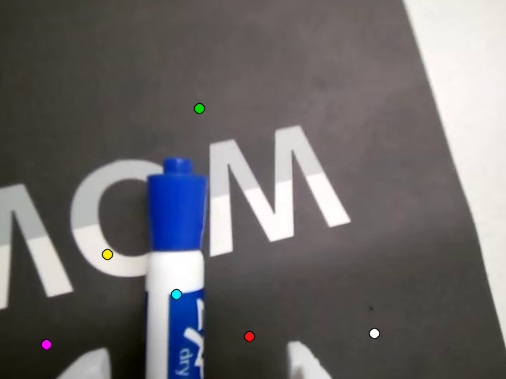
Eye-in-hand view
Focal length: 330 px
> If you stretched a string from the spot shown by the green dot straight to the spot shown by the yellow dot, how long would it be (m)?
0.06 metres
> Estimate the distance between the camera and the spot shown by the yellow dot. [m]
0.11 metres
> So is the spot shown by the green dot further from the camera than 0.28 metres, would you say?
No
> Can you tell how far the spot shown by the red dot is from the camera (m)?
0.11 metres
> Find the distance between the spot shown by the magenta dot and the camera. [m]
0.11 metres
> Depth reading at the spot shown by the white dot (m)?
0.11 metres
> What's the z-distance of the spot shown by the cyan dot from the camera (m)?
0.09 metres
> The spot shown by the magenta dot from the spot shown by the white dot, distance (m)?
0.11 metres
